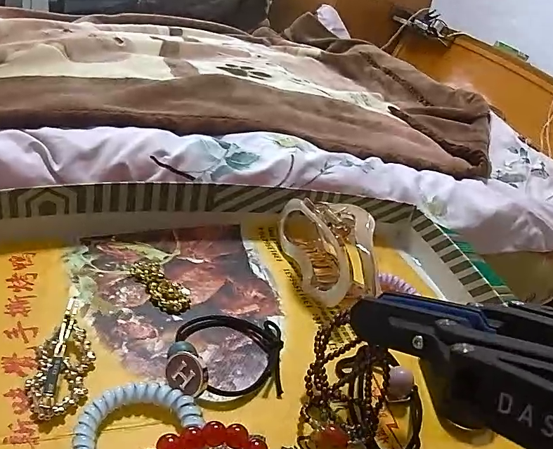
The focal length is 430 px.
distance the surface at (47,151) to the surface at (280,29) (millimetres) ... 2245
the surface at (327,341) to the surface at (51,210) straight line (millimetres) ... 175
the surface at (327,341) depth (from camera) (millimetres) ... 225
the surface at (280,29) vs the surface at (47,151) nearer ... surface at (47,151)
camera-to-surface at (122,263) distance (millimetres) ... 233
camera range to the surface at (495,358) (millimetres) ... 119
